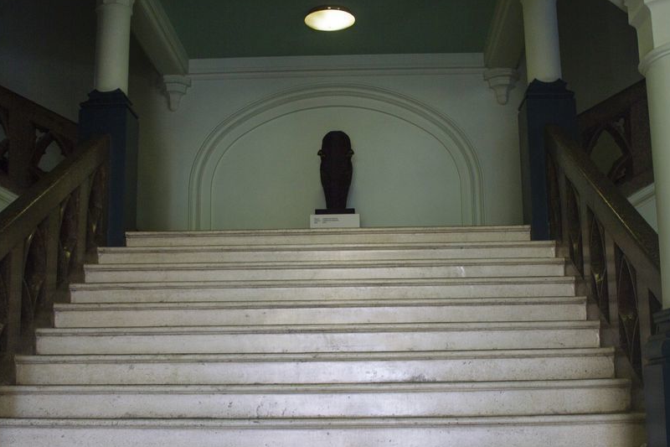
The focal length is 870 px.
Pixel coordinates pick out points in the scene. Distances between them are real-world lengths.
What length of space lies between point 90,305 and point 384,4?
14.3 feet

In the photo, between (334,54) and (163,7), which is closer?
(163,7)

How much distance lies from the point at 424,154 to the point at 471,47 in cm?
129

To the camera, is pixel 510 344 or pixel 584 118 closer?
pixel 510 344

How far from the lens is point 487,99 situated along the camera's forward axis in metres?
9.81

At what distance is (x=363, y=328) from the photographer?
187 inches

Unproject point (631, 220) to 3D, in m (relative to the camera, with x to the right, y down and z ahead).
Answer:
(1.47, -0.01, 4.29)

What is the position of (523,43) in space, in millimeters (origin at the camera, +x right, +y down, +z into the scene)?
(1878, -1788, 8671)

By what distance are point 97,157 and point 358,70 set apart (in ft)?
13.4

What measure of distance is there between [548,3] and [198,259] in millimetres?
3442

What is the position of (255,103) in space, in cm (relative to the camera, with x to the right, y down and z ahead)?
(-89, -134, 982)

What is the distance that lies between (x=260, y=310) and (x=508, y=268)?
171 cm

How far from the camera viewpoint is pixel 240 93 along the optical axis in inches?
388

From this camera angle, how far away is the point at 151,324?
5106mm

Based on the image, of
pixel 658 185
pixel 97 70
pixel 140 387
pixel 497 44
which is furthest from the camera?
pixel 497 44

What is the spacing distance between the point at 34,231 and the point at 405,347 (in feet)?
7.48

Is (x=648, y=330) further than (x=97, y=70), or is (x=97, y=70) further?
(x=97, y=70)

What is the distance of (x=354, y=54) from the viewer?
32.0 ft

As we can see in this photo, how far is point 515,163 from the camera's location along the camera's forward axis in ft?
32.2

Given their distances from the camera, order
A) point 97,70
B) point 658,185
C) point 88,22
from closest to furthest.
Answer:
1. point 658,185
2. point 97,70
3. point 88,22

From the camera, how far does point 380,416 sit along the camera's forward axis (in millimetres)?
4083

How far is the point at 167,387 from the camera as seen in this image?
4.21 m

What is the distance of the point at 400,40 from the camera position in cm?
925
